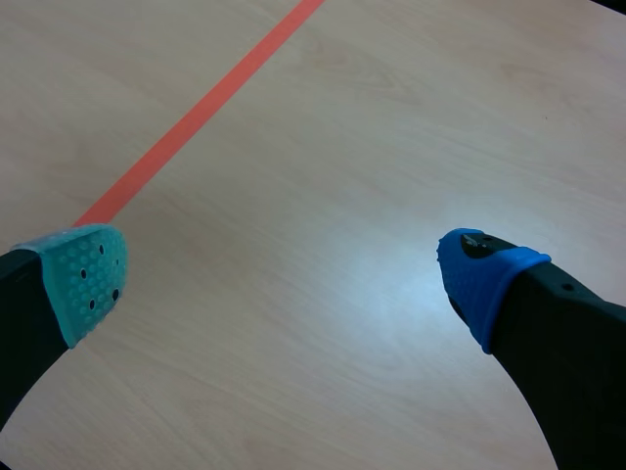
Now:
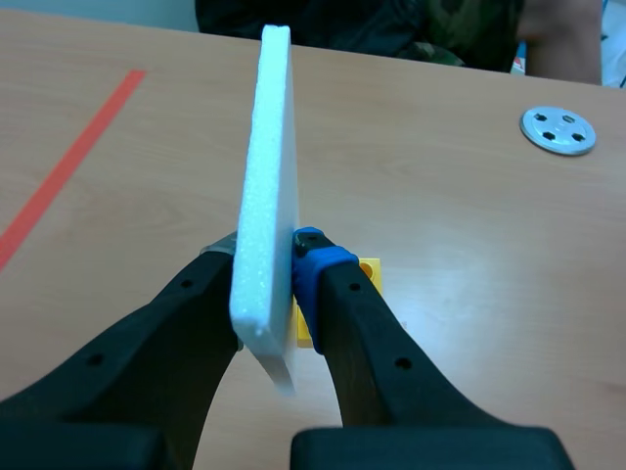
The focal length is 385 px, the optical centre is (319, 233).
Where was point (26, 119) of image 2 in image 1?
out of view
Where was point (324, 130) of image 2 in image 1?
[520, 52]
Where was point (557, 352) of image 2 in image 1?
out of view
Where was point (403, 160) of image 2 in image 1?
[586, 100]
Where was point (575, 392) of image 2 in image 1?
out of view
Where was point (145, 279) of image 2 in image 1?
[356, 121]
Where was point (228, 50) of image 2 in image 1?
out of view
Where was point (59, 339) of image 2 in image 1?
[289, 142]
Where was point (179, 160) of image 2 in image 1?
[392, 37]
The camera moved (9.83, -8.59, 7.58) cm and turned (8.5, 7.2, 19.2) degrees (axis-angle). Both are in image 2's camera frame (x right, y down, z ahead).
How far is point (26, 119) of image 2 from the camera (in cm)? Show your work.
Same point in image 1: out of view, so can't triangulate
Depth ≈ 39.1 cm
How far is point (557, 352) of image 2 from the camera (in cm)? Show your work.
Same point in image 1: out of view, so can't triangulate
Depth ≈ 28.6 cm
